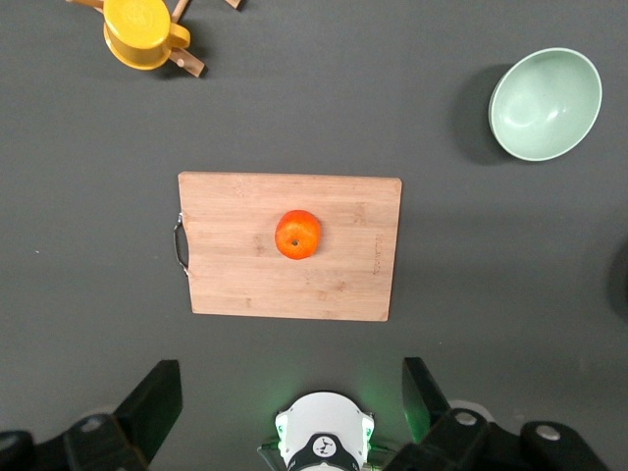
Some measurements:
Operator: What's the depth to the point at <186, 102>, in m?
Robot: Estimated at 0.539 m.
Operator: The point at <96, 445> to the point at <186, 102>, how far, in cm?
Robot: They're about 52.5 cm apart.
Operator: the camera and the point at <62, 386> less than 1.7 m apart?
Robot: yes
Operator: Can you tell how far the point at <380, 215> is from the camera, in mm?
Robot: Depth: 573 mm.
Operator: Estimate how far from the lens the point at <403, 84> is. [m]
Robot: Approximately 0.522 m.
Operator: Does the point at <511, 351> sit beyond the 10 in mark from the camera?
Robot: yes
